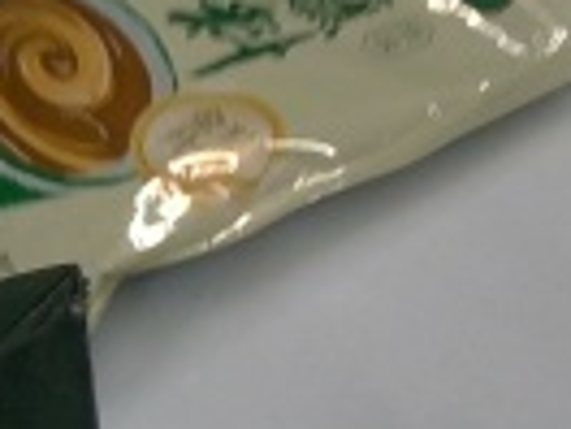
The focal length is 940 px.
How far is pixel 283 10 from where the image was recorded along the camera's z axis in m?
0.215

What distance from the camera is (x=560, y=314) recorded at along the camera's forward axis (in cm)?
18.0

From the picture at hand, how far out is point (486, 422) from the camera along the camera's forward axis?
16.9 centimetres

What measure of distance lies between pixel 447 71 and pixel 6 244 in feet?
0.317

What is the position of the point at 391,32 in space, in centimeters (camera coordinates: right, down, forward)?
(2.4, -4.1, 21.2)

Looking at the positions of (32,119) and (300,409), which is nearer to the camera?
(300,409)

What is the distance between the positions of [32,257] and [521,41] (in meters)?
0.113

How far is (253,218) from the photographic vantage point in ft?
0.599

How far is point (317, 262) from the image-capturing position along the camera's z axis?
7.48 inches

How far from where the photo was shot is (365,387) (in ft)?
0.572

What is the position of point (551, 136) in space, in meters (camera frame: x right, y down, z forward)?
(0.059, -0.017, 0.203)

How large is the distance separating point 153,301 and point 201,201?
0.073ft

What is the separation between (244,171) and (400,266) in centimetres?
3.6

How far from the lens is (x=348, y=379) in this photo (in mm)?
176

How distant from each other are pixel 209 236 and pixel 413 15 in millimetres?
74

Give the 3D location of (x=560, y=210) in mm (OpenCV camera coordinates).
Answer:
(58, -1, 193)

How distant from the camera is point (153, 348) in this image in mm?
182

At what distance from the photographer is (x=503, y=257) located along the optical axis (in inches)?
7.38

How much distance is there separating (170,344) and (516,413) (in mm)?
67
